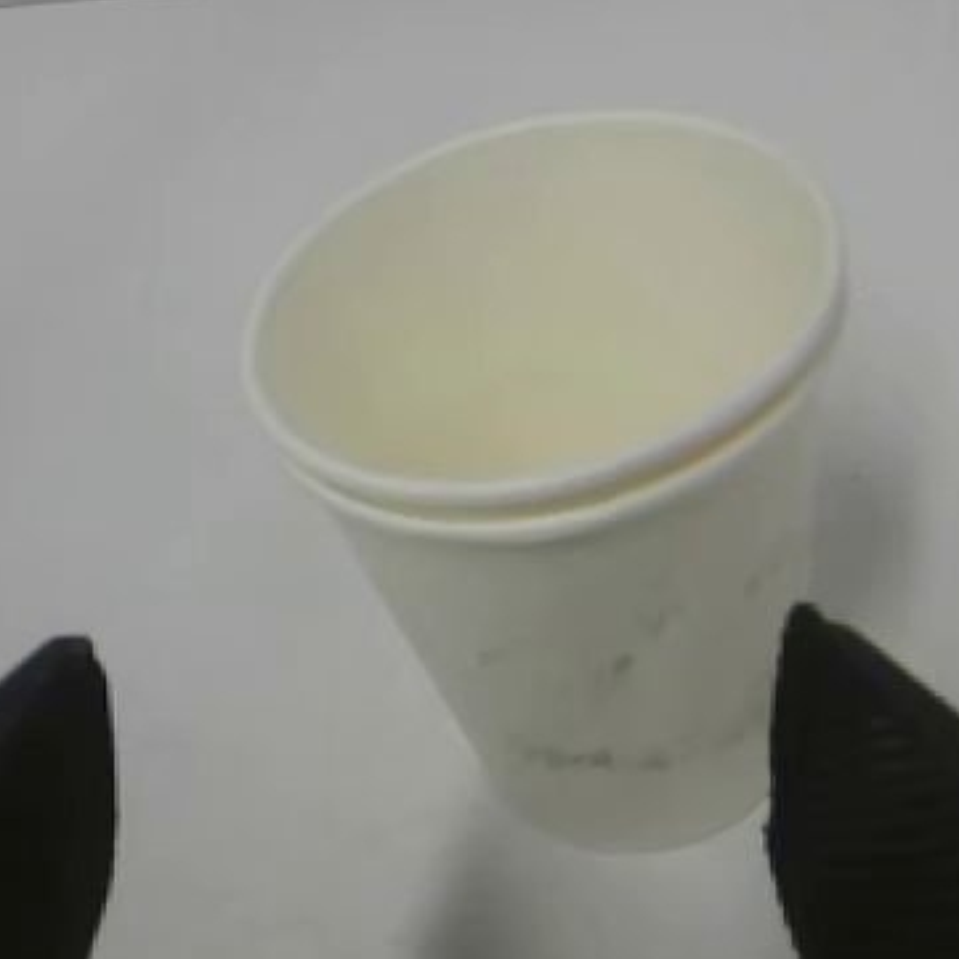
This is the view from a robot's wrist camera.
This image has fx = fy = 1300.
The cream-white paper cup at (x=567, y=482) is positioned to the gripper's right.
